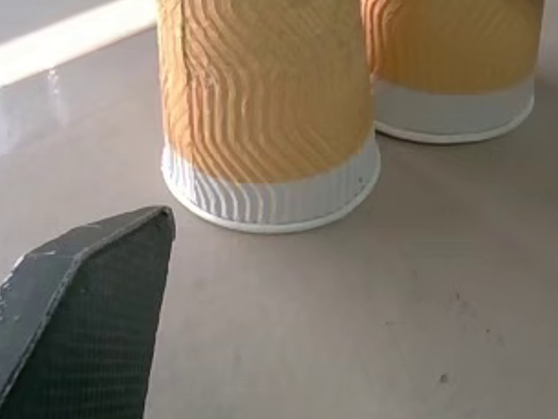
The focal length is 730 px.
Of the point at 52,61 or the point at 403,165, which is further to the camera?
the point at 52,61

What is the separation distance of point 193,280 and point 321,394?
0.05m

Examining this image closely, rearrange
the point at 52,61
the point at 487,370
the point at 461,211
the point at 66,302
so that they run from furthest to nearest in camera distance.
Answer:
the point at 52,61 → the point at 461,211 → the point at 487,370 → the point at 66,302

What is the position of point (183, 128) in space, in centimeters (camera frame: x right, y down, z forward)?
(-2.8, -2.4, 22.1)

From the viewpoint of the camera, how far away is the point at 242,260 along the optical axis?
0.715 ft

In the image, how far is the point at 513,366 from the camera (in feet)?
0.60

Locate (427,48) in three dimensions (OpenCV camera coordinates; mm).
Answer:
(50, -54, 237)

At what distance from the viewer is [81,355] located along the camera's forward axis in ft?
0.25

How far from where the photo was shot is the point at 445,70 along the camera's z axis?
0.24 meters

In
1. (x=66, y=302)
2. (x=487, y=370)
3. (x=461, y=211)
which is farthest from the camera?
(x=461, y=211)

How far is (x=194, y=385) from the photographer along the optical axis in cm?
18.9

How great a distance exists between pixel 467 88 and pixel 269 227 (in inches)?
3.31

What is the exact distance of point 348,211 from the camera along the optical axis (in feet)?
0.75

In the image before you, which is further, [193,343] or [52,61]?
[52,61]

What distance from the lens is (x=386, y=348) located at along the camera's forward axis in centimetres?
19.2

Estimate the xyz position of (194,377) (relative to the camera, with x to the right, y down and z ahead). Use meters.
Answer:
(-0.021, 0.043, 0.190)

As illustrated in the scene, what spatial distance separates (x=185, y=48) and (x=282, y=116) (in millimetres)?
33

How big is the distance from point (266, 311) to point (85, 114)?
0.398 ft

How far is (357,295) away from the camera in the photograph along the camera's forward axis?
0.21 metres

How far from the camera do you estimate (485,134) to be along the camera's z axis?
0.25m

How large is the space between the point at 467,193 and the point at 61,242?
171 millimetres

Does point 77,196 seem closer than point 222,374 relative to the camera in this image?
No
